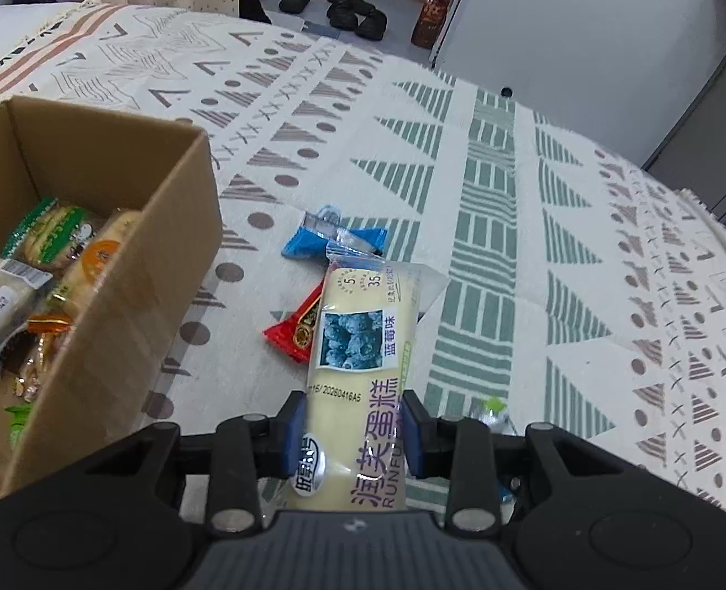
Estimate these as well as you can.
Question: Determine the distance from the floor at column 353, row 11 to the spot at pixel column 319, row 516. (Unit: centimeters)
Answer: Just about 189.9 centimeters.

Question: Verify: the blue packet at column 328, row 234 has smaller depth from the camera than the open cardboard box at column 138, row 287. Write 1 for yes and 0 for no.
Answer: 0

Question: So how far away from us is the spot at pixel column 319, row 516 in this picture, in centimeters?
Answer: 5.9 centimeters or so.

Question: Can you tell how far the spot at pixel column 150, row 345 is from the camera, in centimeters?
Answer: That's 15.5 centimeters.

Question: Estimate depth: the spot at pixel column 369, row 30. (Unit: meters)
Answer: The spot at pixel column 369, row 30 sits about 1.427 meters away.

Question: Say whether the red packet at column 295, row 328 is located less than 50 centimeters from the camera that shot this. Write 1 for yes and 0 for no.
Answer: 1

